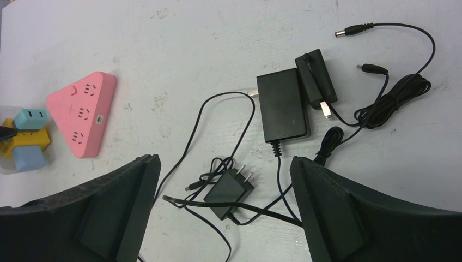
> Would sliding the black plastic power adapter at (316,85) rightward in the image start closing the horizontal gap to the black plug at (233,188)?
no
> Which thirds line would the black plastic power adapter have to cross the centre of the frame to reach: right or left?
left
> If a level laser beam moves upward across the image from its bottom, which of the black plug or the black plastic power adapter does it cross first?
the black plug
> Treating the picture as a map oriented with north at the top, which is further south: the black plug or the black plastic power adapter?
the black plug
